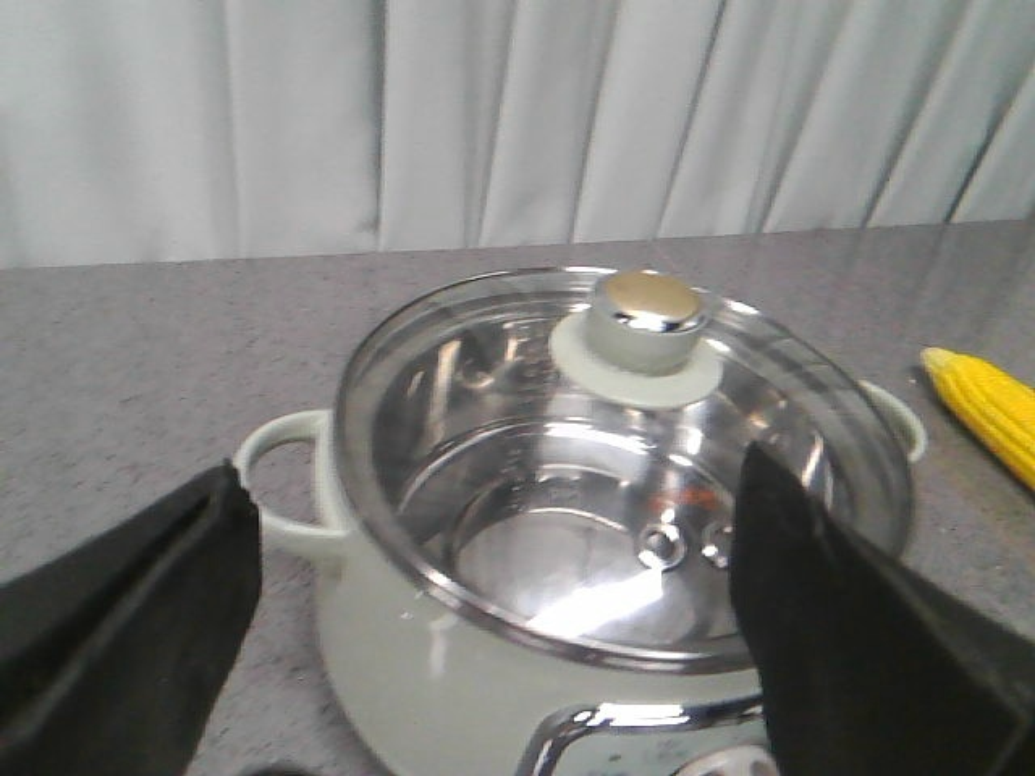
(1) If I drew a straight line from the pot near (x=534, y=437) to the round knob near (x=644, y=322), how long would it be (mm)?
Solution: 163 mm
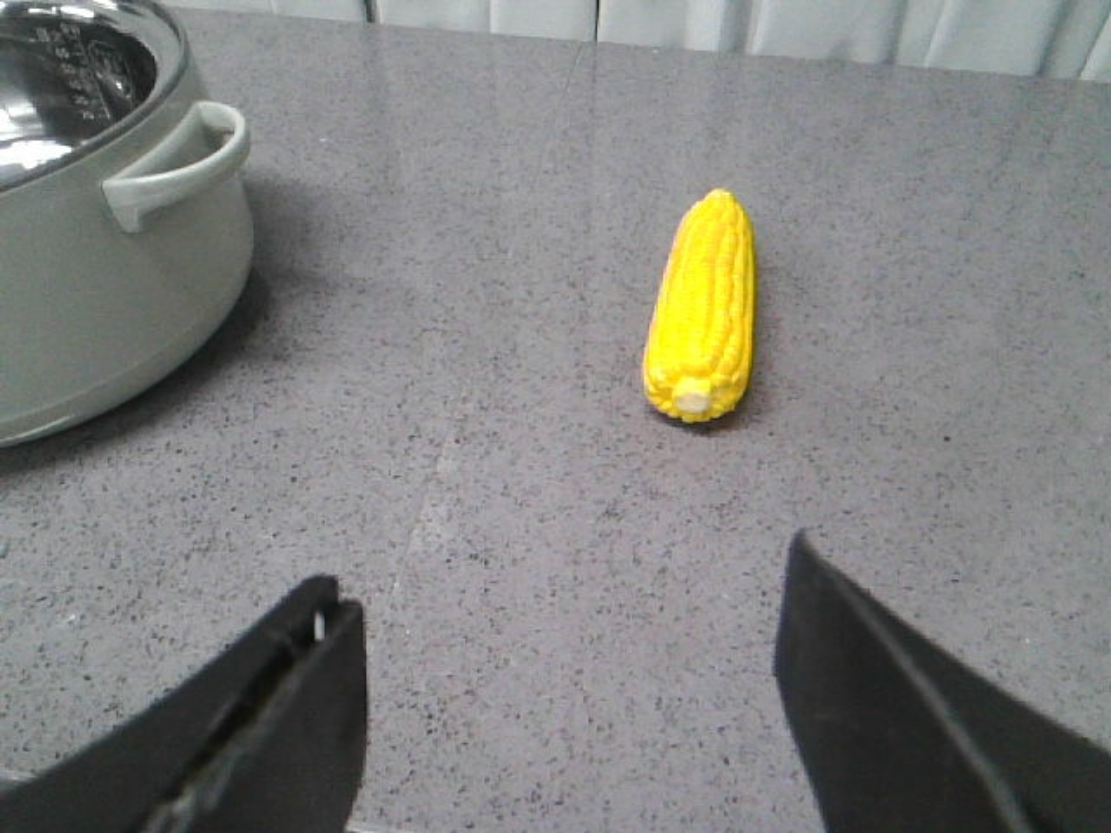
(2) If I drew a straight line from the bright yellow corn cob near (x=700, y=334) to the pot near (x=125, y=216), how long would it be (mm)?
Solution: 251 mm
